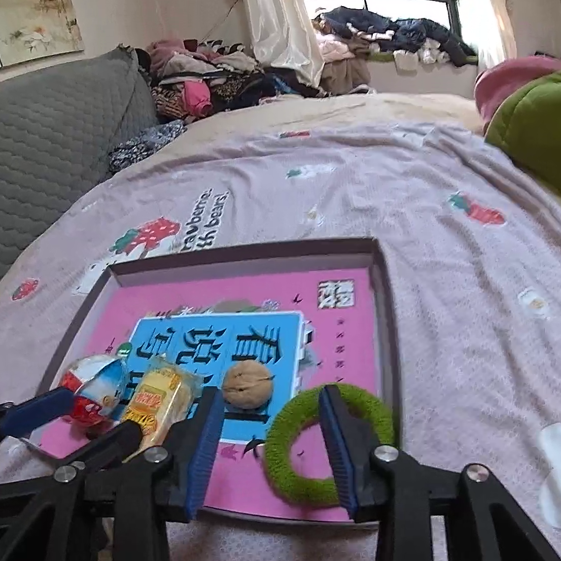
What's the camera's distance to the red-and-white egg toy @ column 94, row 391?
About 19.6 cm.

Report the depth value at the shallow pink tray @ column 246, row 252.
The depth is 29.2 cm.

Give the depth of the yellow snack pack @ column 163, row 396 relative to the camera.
Somewhere near 19.6 cm.

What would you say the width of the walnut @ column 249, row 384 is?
Around 3.3 cm, I'd say.

